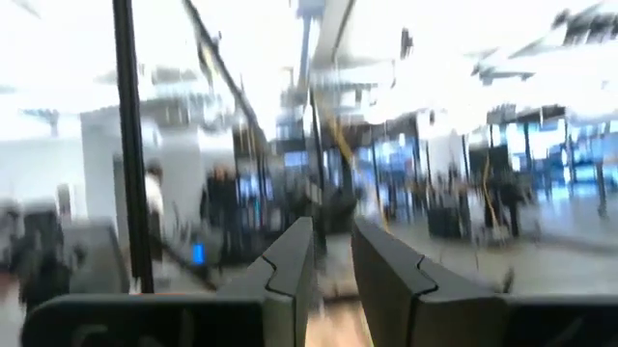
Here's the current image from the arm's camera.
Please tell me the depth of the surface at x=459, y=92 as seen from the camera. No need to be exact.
around 428 cm
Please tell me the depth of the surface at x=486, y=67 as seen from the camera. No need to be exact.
around 422 cm
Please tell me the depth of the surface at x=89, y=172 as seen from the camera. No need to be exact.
around 370 cm
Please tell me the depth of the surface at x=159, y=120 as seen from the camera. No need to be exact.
around 383 cm
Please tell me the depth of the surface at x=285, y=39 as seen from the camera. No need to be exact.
around 357 cm
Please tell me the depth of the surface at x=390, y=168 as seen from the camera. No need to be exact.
around 441 cm
